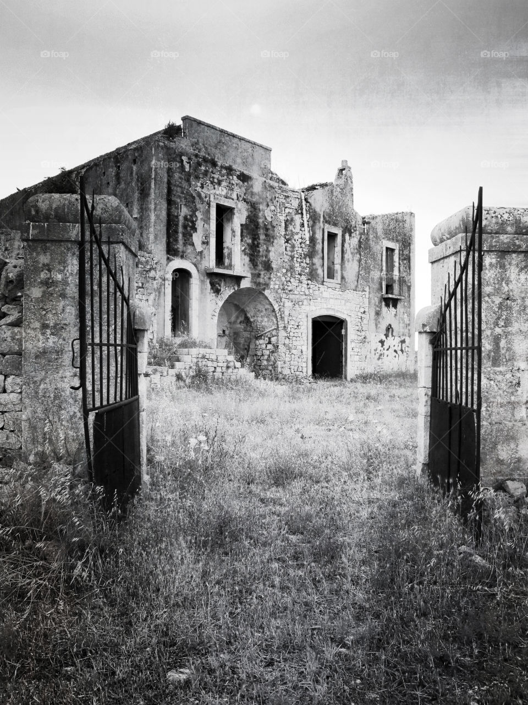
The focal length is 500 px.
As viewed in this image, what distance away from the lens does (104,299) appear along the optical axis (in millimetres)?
3771

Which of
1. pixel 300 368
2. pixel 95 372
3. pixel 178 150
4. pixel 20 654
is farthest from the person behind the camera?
pixel 300 368

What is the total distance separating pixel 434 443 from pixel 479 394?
134 centimetres

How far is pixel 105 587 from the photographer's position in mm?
2715

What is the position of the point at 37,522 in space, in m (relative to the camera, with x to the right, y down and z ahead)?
(-1.33, 0.99, 2.93)

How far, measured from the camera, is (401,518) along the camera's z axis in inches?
150

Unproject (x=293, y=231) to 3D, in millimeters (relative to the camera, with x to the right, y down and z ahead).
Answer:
(945, -3824, 15805)

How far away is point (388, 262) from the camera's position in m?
18.6

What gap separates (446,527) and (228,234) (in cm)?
1219

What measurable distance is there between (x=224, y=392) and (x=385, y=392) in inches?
163

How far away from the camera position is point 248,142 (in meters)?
14.8

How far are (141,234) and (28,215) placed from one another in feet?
31.5

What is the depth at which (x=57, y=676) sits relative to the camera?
83.4 inches

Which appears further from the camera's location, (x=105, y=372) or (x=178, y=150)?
(x=178, y=150)

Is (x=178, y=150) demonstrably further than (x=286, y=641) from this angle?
Yes

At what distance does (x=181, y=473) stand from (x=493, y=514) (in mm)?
2715

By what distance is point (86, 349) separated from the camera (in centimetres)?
290

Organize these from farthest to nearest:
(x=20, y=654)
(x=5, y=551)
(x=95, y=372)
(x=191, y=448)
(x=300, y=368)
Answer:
(x=300, y=368)
(x=191, y=448)
(x=95, y=372)
(x=5, y=551)
(x=20, y=654)

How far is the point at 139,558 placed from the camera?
2.97 meters

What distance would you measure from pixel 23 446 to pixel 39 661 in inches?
67.0

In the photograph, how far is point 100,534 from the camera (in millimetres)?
3002

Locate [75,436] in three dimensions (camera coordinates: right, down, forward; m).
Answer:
(-1.34, 0.59, 3.55)

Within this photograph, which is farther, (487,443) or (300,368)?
(300,368)
